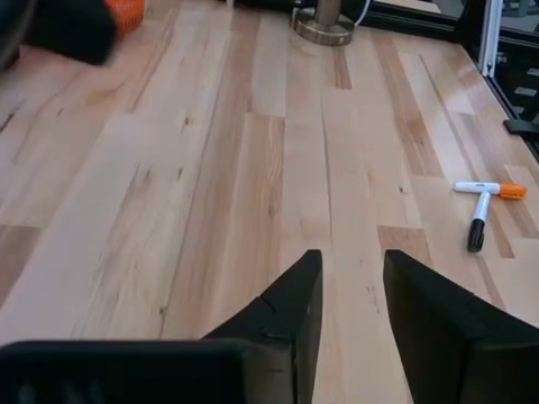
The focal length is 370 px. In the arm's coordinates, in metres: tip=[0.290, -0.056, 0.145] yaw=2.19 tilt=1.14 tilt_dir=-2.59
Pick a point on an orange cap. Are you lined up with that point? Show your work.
Orange cap: at (512, 191)
Where the gripper would land if it went straight down: below the picture
Error right in the picture ≈ 0.215 m
Error up in the picture ≈ 0.222 m
Picture right, in the arm's axes = (cos(yaw), sin(yaw)) = (cos(2.19), sin(2.19)) = (-0.580, 0.814)
Picture up, in the arm's axes = (-sin(yaw), cos(yaw)) = (-0.814, -0.580)
Move = error right · picture right + error up · picture up = 0.215 · (-0.580, 0.814) + 0.222 · (-0.814, -0.580) = (-0.305, 0.046) m
Target = tip + move = (0.290, -0.056) + (-0.305, 0.046) = (-0.015, -0.010) m
Distance to move = √((-0.305)² + 0.046²) = 0.308 m
Lined up (within 0.02 m)? 0.308 ≥ 0.02, so no
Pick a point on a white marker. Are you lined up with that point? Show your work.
White marker: at (474, 246)
Where the gripper would land if it went straight down: below the picture
Error right in the picture ≈ 0.149 m
Error up in the picture ≈ 0.144 m
Picture right, in the arm's axes = (cos(yaw), sin(yaw)) = (cos(2.19), sin(2.19)) = (-0.580, 0.814)
Picture up, in the arm's axes = (-sin(yaw), cos(yaw)) = (-0.814, -0.580)
Move = error right · picture right + error up · picture up = 0.149 · (-0.580, 0.814) + 0.144 · (-0.814, -0.580) = (-0.204, 0.038) m
Target = tip + move = (0.290, -0.056) + (-0.204, 0.038) = (0.086, -0.018) m
Distance to move = √((-0.204)² + 0.038²) = 0.208 m
Lined up (within 0.02 m)? 0.208 ≥ 0.02, so no
